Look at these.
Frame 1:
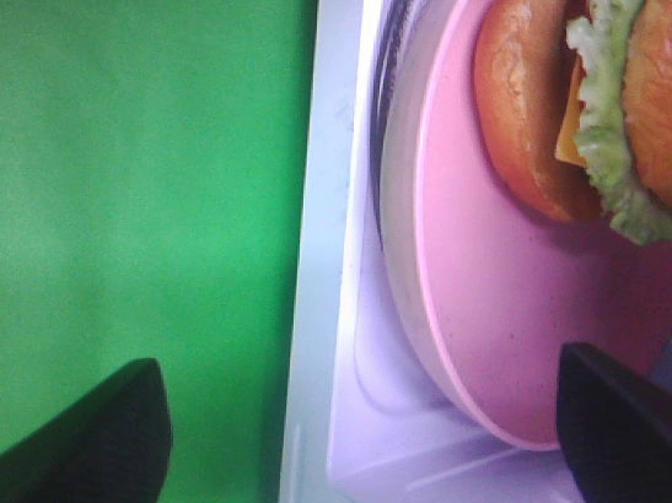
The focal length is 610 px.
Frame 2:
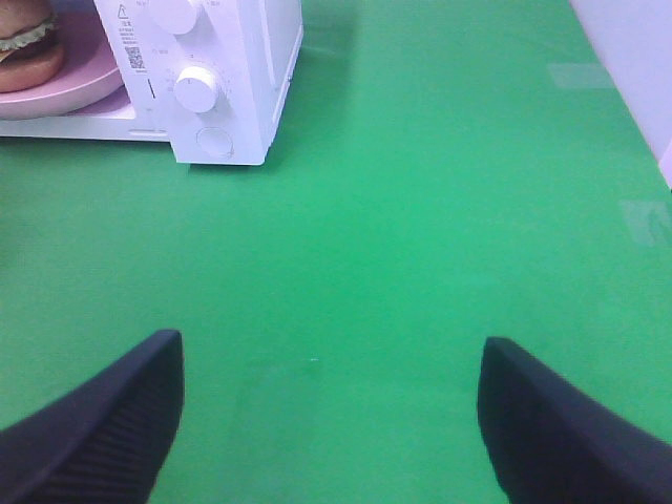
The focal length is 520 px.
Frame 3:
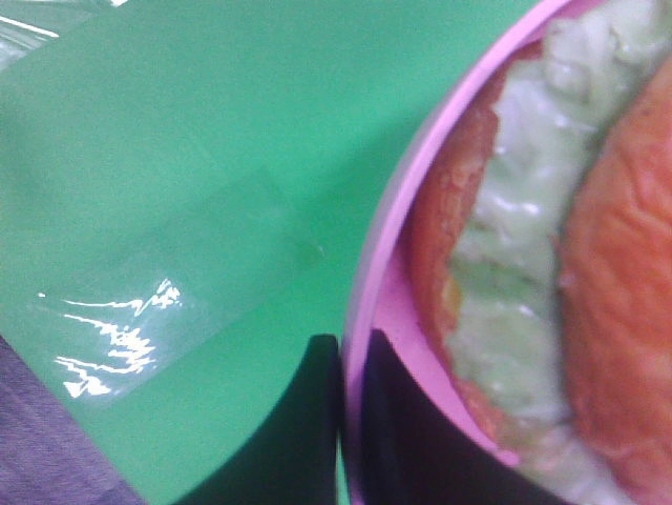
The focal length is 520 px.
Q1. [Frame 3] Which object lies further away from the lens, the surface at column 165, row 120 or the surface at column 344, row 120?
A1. The surface at column 344, row 120.

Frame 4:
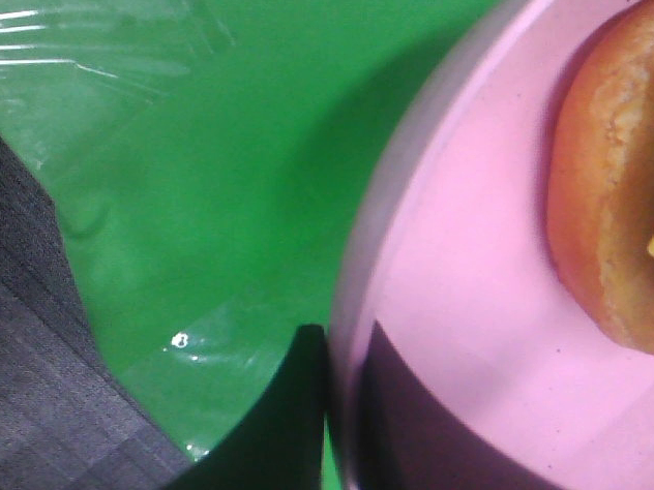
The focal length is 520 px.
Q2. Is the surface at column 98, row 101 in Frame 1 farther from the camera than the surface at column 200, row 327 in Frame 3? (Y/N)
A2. N.

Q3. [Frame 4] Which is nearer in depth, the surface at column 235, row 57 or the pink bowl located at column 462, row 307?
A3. The pink bowl located at column 462, row 307.

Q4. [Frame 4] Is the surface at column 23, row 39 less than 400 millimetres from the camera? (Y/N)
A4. Y.

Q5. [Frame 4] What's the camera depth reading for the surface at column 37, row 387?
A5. 836 millimetres.

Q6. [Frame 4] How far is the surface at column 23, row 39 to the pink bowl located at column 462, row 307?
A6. 159 millimetres.

